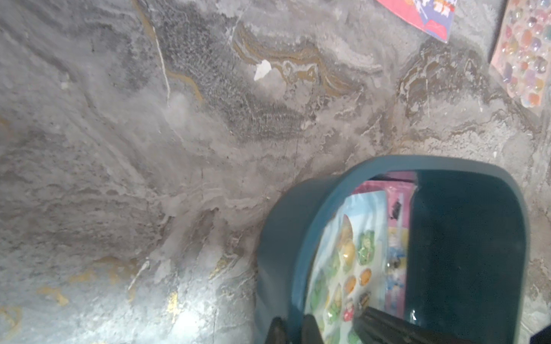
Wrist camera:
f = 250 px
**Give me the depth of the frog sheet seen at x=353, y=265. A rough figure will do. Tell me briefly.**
In camera coordinates, the frog sheet seen at x=353, y=265 has a depth of 0.15 meters.

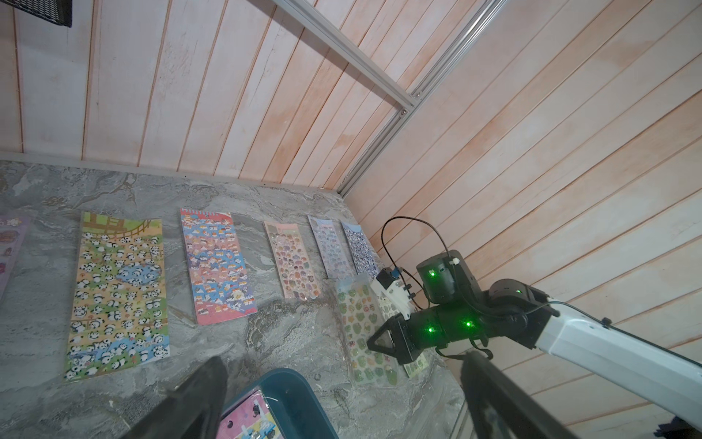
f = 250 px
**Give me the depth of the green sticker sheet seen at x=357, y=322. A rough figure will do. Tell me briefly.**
In camera coordinates, the green sticker sheet seen at x=357, y=322 has a depth of 0.56 meters.

